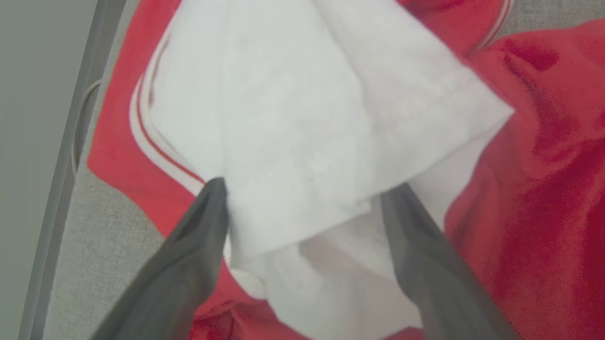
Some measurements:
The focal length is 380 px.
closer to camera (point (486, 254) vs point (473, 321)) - point (473, 321)
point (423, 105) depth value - 0.084 metres
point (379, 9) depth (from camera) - 0.092 metres
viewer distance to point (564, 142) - 0.095 metres
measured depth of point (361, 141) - 0.078 metres
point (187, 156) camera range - 0.110 metres
